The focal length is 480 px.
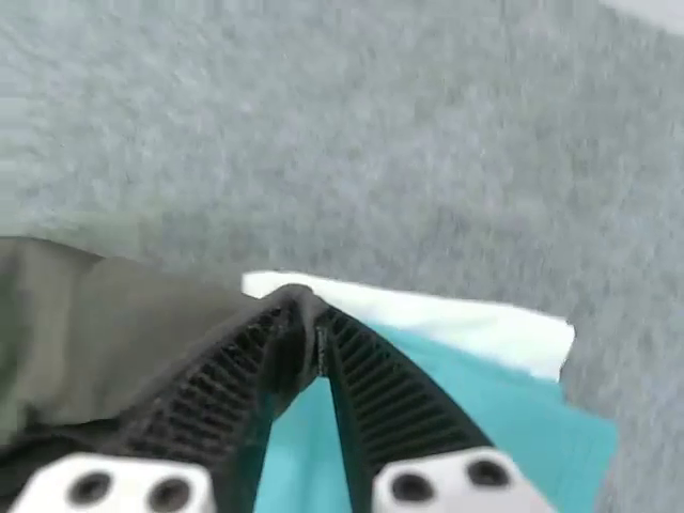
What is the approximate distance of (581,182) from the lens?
303mm

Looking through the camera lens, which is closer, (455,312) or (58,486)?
(58,486)

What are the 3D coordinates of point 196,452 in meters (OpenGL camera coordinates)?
(-0.024, -0.034, -0.082)

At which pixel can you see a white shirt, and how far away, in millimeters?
(450, 314), 256 millimeters

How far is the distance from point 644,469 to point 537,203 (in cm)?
17.3

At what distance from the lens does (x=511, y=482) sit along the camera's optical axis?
76 millimetres

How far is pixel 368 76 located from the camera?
282mm

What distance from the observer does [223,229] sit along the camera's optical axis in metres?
0.26

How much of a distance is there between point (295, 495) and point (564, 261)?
20.3 centimetres

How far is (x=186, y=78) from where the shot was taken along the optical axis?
0.856ft

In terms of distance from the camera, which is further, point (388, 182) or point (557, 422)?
point (388, 182)

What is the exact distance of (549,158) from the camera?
300 mm

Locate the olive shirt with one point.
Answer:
(118, 322)

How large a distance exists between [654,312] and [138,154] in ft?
1.04

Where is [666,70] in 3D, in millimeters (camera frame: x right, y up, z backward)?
(221, 121, -325)

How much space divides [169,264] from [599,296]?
25.1 centimetres

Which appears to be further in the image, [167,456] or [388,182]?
[388,182]

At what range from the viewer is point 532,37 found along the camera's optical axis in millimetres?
307

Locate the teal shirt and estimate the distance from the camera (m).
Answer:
(481, 405), 0.230 m

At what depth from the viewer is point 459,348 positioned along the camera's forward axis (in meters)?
0.25
